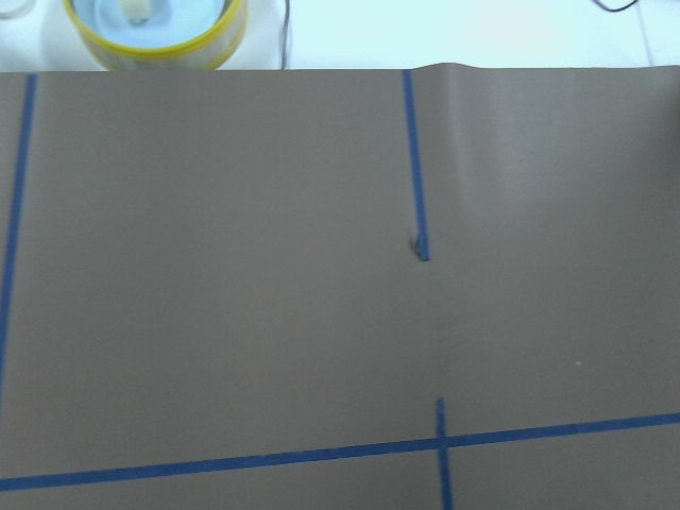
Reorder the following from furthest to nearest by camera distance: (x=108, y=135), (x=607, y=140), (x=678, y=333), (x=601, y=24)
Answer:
(x=601, y=24)
(x=607, y=140)
(x=678, y=333)
(x=108, y=135)

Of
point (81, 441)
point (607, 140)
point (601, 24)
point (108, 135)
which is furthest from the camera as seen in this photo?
point (601, 24)

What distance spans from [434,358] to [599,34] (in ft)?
1.59

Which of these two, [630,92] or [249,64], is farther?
[630,92]

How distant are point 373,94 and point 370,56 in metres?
0.06

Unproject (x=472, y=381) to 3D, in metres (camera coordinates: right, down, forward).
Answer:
(0.131, 0.124, 0.490)

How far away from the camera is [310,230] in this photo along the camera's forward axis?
1.672 feet

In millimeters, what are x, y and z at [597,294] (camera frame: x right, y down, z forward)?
(278, 41, 532)

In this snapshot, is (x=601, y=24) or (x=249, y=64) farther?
(x=601, y=24)

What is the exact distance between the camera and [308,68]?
539mm

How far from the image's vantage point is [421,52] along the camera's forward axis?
0.60 meters

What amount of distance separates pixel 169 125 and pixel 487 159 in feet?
1.12

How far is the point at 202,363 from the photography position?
1.503 feet

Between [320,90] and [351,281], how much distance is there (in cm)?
21.7

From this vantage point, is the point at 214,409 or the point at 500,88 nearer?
the point at 214,409

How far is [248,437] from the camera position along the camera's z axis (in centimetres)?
44.7

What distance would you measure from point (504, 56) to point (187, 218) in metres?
0.43

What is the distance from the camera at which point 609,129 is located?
1.913ft

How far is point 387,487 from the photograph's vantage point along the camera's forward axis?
17.74 inches

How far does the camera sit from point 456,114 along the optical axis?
21.58 inches

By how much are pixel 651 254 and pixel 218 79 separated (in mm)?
521

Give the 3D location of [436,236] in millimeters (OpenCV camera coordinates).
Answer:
(100, -22, 514)

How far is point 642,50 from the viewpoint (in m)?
0.64
